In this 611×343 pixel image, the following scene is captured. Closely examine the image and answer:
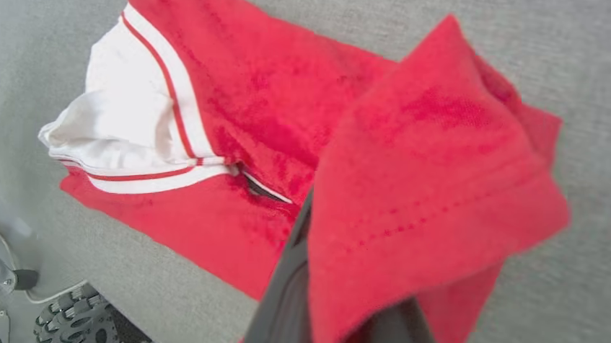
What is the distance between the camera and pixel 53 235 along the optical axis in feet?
1.023

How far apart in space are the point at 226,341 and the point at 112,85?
0.185 m

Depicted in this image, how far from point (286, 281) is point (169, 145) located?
6.98 inches

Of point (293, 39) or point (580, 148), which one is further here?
point (293, 39)

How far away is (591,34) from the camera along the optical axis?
0.146 meters

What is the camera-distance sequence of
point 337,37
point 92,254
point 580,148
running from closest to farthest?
1. point 580,148
2. point 337,37
3. point 92,254

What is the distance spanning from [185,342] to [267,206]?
11.3cm

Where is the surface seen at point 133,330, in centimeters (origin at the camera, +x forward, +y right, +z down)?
(52.7, -24.9, 23.1)

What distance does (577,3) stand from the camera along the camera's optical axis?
15.0cm

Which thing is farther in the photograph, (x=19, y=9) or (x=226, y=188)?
(x=19, y=9)

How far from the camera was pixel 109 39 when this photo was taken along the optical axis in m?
0.264

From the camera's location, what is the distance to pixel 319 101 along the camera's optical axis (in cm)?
19.1

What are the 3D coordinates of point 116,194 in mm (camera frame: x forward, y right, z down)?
(251, -129, 15)

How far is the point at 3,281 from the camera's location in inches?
33.87

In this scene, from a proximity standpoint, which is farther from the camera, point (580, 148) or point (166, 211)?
point (166, 211)

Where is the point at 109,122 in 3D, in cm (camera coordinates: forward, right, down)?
(24.5, -13.0, -3.3)

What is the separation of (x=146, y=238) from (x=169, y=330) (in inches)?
2.53

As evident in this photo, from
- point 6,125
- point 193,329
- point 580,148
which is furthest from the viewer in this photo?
point 6,125

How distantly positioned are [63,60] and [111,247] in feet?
0.610

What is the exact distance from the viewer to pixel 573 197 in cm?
13.9

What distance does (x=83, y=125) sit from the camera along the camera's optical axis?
0.824ft

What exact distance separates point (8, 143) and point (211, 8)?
0.278 m

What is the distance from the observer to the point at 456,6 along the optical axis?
17.5cm
